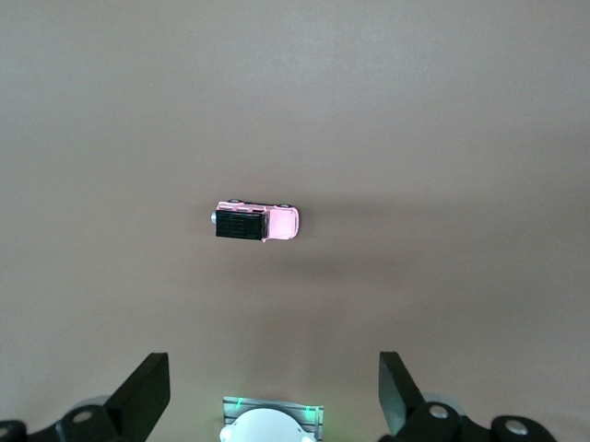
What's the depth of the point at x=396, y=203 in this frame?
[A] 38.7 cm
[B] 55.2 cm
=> B
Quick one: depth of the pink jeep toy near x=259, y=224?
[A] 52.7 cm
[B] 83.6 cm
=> A
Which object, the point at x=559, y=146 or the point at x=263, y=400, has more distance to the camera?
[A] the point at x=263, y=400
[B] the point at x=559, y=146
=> A
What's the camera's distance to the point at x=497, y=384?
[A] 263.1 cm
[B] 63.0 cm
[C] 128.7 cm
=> B
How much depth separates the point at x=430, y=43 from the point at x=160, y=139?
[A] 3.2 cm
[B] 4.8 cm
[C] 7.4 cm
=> C
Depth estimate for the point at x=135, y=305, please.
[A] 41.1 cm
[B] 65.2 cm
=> B
